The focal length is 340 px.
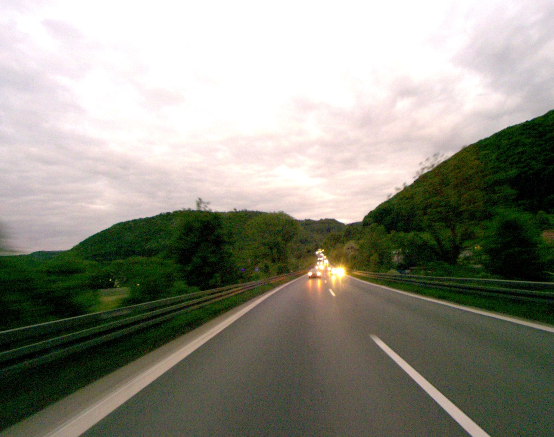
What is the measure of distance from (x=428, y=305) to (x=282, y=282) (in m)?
24.7

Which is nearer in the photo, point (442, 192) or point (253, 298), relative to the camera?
point (253, 298)

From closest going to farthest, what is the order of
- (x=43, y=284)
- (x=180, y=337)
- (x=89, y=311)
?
1. (x=180, y=337)
2. (x=43, y=284)
3. (x=89, y=311)

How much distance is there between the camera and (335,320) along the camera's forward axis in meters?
10.5

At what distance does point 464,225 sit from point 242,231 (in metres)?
26.7

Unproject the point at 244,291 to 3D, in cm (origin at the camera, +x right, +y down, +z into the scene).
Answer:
(-192, 444, 2038)

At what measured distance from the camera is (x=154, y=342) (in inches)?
287

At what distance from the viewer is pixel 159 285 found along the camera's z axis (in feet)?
82.7

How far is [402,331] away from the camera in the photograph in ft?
27.0

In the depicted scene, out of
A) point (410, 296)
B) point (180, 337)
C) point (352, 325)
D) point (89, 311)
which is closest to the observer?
point (180, 337)

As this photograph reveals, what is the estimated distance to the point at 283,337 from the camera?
8.14 m

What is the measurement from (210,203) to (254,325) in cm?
3503

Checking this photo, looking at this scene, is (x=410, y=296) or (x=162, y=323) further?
(x=410, y=296)

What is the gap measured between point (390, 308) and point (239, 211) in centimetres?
3283

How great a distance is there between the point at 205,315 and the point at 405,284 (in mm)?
14641

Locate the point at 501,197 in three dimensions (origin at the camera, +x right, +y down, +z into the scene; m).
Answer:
(20.80, -2.01, 30.50)

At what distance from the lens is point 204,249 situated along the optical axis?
32.7m

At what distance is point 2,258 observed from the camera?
35.2 ft

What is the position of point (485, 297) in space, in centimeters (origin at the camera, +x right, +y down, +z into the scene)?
(728, 269, 1101)

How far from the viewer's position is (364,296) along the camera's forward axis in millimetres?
18410

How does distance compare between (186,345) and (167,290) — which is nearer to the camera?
(186,345)

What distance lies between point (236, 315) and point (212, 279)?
21385 millimetres

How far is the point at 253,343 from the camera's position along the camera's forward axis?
24.6 feet
